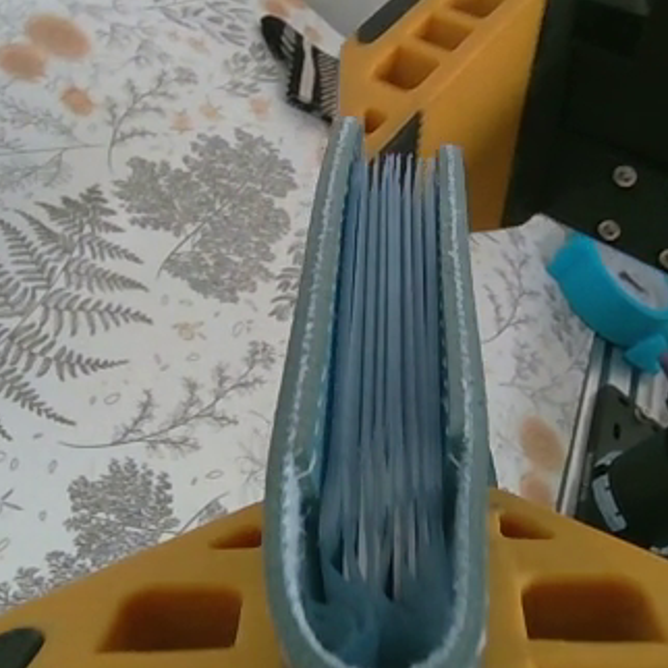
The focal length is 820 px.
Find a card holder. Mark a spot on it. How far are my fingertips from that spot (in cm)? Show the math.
Where the fingertips would meet: pixel (381, 536), depth ≈ 9.3 cm
Card holder: pixel (376, 511), depth ≈ 5.7 cm
Forward = object depth - fingertip depth = 5.7 - 9.3 = -3.6 cm
Right of the fingertips ≈ -0.1 cm
Down from the fingertips ≈ -1.5 cm
Straight-line distance = √(forward² + right² + down²) = √((-3.6)² + (-0.1)² + (-1.5)²) = 3.9 cm
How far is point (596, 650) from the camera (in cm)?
6.0
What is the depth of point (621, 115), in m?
0.180
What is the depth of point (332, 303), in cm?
7.1
